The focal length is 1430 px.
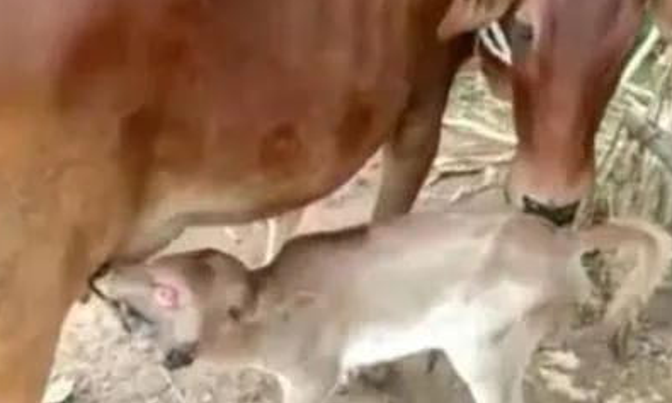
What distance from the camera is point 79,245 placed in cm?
142

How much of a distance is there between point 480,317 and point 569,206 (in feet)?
0.54

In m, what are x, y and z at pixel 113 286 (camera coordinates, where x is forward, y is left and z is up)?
(1.55, 0.24, -0.09)

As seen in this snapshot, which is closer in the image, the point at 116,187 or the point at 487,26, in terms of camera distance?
the point at 116,187

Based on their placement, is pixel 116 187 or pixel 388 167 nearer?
pixel 116 187

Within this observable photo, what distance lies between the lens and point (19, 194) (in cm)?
134

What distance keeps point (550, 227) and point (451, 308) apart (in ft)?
0.49

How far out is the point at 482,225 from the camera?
167cm

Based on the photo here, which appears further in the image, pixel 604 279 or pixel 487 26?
pixel 604 279

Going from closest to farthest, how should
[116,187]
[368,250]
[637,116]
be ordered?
1. [116,187]
2. [368,250]
3. [637,116]

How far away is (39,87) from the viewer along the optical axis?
1322 mm

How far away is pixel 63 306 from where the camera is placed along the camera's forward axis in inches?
56.3

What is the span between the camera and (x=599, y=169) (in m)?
2.21

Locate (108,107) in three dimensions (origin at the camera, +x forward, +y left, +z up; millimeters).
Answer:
(1375, 220, 90)

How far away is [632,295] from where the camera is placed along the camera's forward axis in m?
1.78

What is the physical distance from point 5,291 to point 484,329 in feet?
1.91

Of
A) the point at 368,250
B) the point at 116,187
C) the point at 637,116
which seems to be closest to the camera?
the point at 116,187

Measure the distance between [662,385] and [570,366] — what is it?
0.14m

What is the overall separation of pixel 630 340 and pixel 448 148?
0.58 m

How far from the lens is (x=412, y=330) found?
1699 millimetres

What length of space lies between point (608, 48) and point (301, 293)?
0.44 metres

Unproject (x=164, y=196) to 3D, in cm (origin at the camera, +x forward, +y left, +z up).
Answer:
(152, 18, 1)

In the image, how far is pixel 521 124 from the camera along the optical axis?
1679 millimetres
